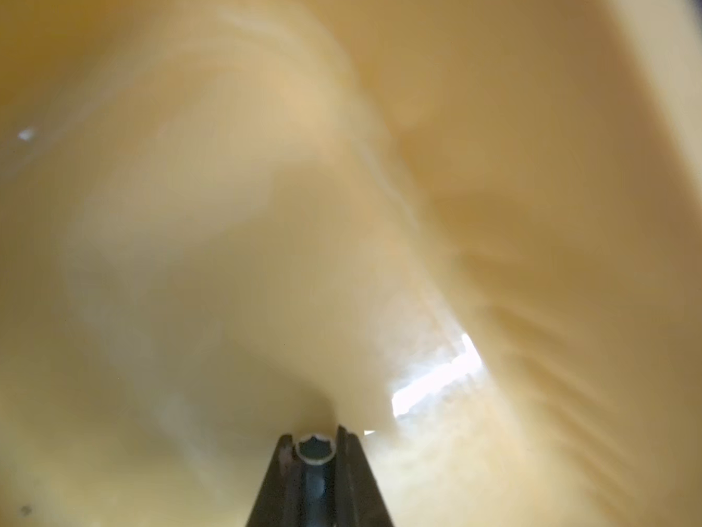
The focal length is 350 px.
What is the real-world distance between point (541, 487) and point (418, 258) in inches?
2.98

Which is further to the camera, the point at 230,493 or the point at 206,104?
the point at 230,493

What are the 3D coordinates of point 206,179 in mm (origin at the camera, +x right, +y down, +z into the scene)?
(-38, -21, 88)

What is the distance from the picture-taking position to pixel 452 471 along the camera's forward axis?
112 mm

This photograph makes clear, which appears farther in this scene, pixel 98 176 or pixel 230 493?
pixel 230 493

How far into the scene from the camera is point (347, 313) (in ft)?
0.325

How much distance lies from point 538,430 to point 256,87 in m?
0.116

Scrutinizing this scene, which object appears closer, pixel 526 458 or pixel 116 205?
pixel 116 205

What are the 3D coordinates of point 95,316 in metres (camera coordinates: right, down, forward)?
(-0.071, 0.014, 0.091)

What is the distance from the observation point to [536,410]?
0.339ft

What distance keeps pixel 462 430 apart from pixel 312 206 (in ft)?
0.248

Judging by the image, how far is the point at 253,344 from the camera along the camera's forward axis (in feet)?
0.320

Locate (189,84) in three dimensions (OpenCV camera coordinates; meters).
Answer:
(-0.041, -0.042, 0.083)

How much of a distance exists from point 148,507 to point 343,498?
0.071 m

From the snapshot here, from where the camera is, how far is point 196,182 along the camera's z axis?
0.088 metres

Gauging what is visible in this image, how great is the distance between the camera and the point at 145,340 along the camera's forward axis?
9.3cm

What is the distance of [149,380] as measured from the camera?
9.6cm

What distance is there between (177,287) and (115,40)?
5.9 cm

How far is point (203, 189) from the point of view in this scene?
0.088 meters

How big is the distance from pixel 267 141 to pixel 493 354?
8.1 cm

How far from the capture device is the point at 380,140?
86 mm
